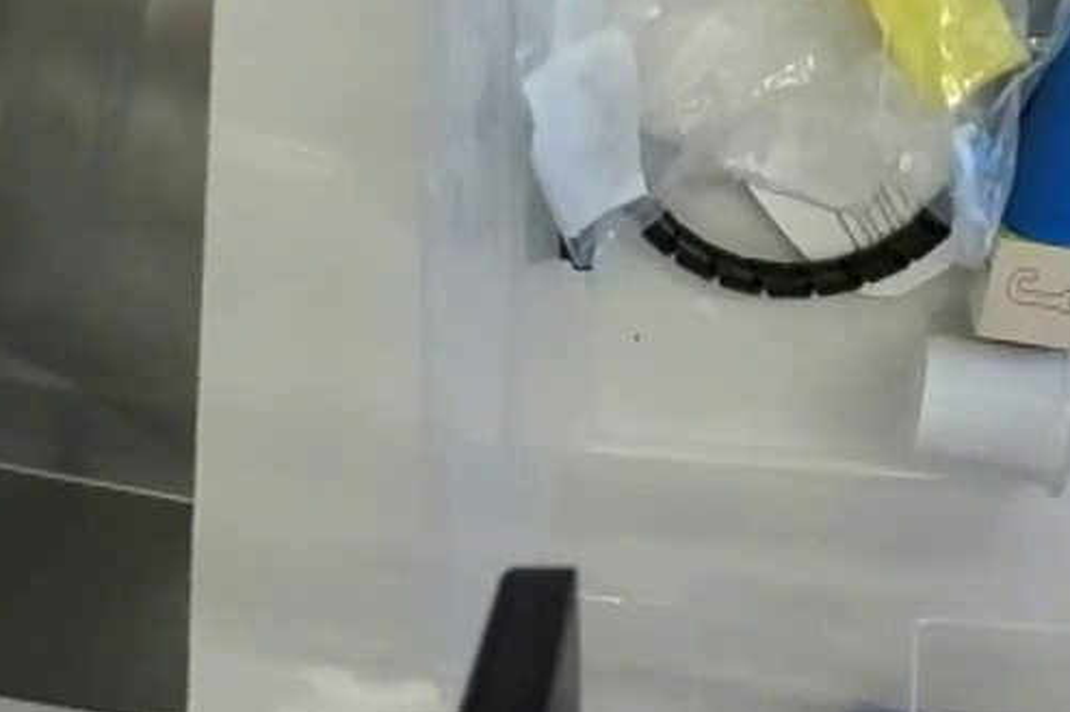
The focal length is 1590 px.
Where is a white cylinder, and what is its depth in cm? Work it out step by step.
Location: (1001, 390)
Endpoints: (991, 467), (1006, 345)
Span in pixels = sqrt((1006 - 991)^2 + (467 - 345)^2) = 123 px
Physical span: about 3.6 cm
Distance from the camera = focal length * physical span / span in pixels = 1590 * 3.6 / 123 = 46.5 cm
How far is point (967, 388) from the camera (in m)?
0.456
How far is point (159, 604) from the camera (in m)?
0.686
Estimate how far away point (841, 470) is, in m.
0.518
